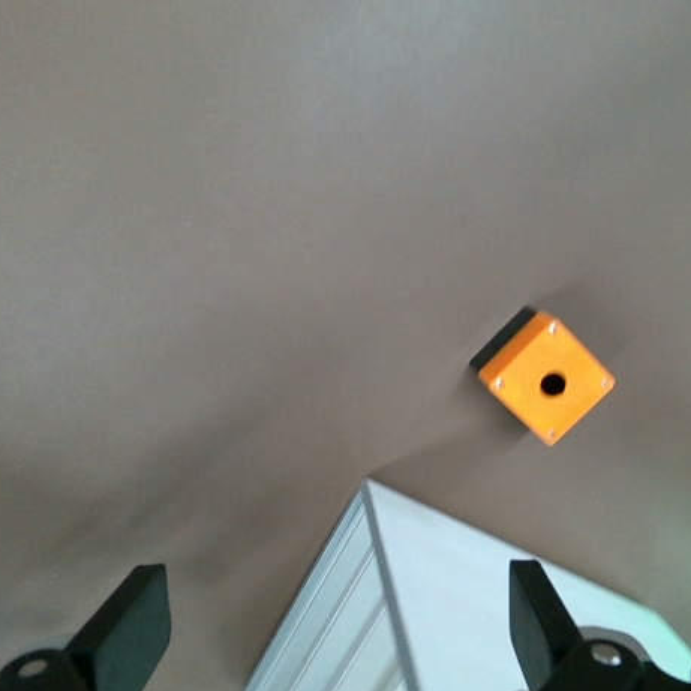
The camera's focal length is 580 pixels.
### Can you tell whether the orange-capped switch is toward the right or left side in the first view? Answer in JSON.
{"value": "right"}

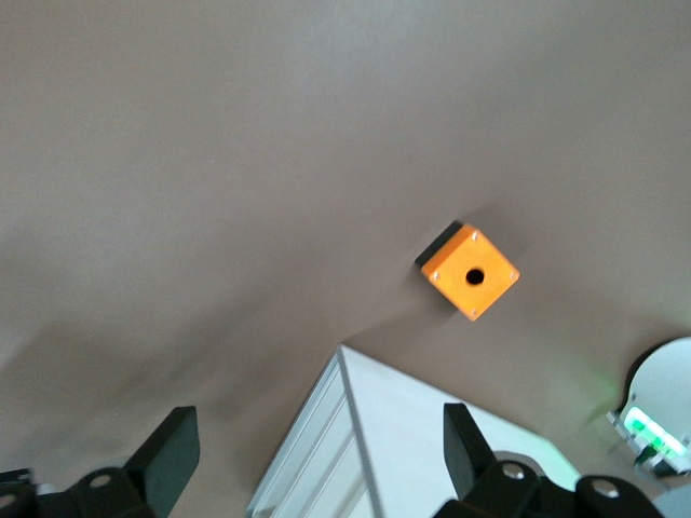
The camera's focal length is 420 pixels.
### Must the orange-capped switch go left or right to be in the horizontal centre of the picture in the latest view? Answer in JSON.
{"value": "left"}

